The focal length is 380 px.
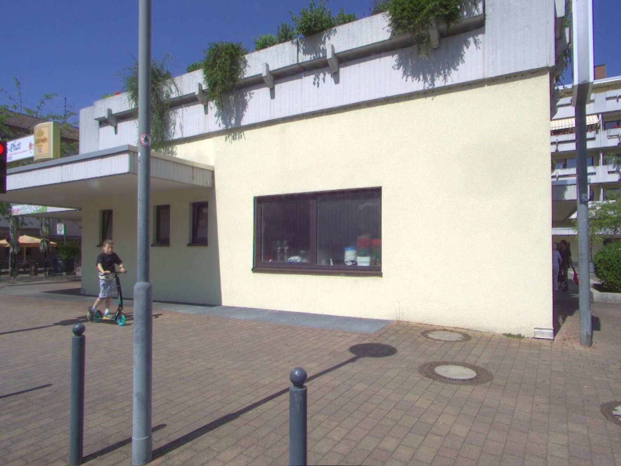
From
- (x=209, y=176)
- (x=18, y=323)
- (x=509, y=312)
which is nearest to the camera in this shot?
(x=509, y=312)

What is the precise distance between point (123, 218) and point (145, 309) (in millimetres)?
3521

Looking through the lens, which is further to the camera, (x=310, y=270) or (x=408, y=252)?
(x=310, y=270)

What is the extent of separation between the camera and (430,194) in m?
6.39

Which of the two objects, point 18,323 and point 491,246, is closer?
point 491,246

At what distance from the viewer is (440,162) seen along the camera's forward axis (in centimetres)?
632

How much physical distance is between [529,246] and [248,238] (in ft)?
17.8

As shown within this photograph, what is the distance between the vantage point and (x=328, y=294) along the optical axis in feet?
24.1

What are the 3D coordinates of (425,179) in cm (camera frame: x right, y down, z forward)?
(198, -87, 644)

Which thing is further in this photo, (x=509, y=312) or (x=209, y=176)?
(x=209, y=176)

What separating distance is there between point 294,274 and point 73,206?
9.72m

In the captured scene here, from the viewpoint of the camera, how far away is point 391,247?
22.0ft

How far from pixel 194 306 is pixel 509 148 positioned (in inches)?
271

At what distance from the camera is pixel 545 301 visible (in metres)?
5.45

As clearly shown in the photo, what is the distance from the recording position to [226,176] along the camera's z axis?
28.8 feet

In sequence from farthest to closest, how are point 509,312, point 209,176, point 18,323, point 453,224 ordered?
point 209,176, point 18,323, point 453,224, point 509,312

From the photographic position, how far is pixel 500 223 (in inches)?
229

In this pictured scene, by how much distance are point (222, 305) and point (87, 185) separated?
414 centimetres

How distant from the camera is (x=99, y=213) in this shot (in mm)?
11248

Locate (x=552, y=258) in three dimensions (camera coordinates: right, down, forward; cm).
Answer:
(356, 37, 544)

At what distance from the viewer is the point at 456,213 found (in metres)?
6.18

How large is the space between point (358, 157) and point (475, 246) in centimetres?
258

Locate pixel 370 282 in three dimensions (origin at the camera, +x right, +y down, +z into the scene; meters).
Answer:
(1.10, 0.87, 6.89)
